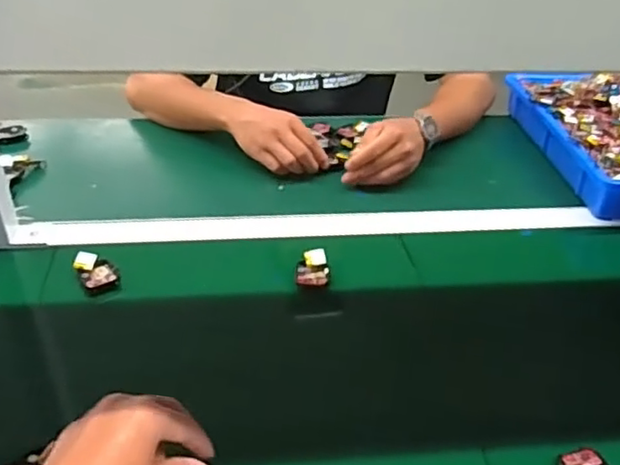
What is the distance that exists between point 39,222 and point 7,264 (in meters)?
0.06

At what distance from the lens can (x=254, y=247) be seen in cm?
69.8

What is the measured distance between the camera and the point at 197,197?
835 millimetres

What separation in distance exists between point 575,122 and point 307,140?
1.262ft

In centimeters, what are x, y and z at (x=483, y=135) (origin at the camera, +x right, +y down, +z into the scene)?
(27.6, -15.5, 97.9)

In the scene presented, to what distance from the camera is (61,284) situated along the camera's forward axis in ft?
2.14

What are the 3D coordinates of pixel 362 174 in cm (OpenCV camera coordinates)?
(6.8, -7.6, 79.8)

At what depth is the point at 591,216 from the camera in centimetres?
78.8

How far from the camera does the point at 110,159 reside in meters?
0.89

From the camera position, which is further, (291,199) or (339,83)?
(339,83)

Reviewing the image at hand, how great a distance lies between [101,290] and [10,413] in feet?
0.89

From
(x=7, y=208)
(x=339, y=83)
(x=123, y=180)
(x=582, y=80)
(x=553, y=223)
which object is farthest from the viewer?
(x=339, y=83)

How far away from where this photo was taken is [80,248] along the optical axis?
0.68m

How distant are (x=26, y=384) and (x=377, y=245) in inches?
19.13

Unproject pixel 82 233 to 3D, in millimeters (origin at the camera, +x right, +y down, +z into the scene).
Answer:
(-270, 1, 731)

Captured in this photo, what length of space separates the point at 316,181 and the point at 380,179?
9.1 cm

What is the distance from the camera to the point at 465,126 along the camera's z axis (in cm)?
93.8

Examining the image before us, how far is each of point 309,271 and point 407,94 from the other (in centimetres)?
58.3

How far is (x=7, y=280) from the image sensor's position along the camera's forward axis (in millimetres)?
728

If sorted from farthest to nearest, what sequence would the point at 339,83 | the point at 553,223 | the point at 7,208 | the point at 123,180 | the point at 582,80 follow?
the point at 339,83
the point at 582,80
the point at 123,180
the point at 553,223
the point at 7,208

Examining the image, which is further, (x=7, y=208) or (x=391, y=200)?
(x=391, y=200)

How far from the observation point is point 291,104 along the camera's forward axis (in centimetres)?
107.3
